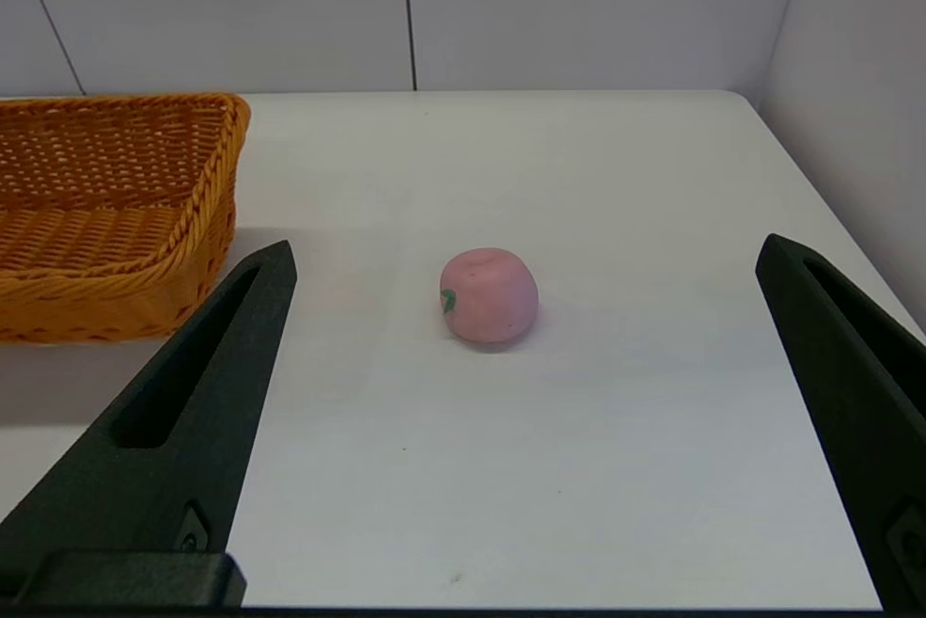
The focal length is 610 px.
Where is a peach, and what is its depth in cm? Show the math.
Location: (488, 296)
Endpoints: (489, 247), (489, 348)
Apparent size = 348 - 247 = 101 px
Physical size ≈ 6.4 cm
Distance from the camera = focal length * physical size / apparent size = 610 * 6.4 / 101 = 38.7 cm
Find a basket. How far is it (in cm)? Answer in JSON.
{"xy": [54, 224], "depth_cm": 48.5}
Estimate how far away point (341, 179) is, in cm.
58.4
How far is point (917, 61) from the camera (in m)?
0.44
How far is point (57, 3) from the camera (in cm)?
65.2
